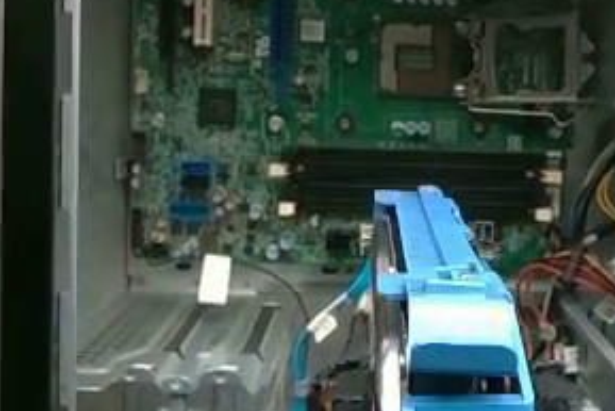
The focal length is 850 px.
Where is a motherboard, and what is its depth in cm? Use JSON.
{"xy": [356, 28], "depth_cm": 47.1}
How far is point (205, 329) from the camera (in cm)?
41.1
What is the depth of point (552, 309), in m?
0.46
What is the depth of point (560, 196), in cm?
47.5
